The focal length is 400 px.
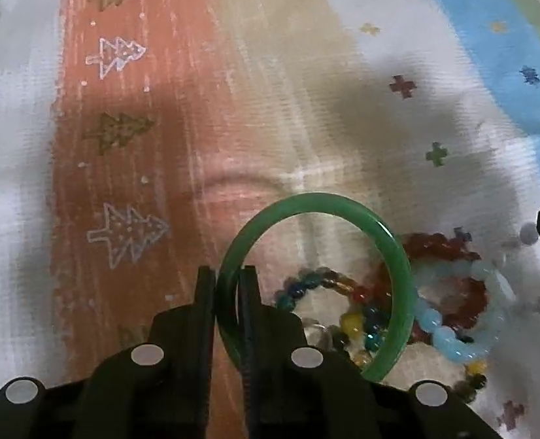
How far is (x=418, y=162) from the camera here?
0.238 metres

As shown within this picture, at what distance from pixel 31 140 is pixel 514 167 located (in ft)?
1.042

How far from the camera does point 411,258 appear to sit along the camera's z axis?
0.713ft

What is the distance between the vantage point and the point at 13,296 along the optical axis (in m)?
0.178

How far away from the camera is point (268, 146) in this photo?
231 millimetres

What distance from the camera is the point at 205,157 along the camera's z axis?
0.223m

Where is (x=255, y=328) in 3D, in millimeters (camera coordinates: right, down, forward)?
(-3, 26, 94)

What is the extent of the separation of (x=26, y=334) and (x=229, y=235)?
0.120 meters

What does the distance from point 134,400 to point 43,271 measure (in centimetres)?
14.9

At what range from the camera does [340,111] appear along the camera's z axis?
246 mm

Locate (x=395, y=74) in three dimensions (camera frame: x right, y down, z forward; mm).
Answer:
(91, -100, 263)

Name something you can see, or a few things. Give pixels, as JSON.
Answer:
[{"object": "smooth green jade-like bangle", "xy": [313, 209]}]

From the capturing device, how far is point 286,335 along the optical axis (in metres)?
0.093

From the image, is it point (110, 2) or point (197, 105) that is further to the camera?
point (110, 2)

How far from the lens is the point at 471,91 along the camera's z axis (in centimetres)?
26.6

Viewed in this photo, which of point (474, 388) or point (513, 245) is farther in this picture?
point (513, 245)

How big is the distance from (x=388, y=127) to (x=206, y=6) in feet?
0.526

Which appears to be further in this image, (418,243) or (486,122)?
(486,122)
